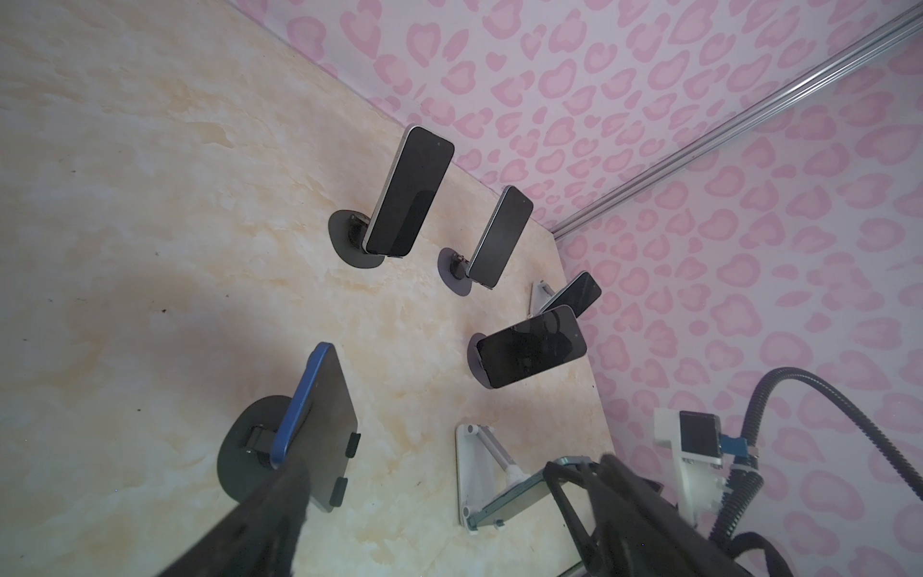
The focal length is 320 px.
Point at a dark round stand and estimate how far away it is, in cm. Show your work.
Location: (347, 225)
Edge pixels: (341, 210), (365, 268)
Size in pixels = √((365 - 341)² + (268 - 210)²) = 63 px
Real size ≈ 8.1 cm
Distance from the camera = focal length × real size / size in pixels = 320 × 8.1 / 63 = 41.1 cm
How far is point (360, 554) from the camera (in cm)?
30.0
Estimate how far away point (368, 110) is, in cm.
56.7
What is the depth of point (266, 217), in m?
0.36
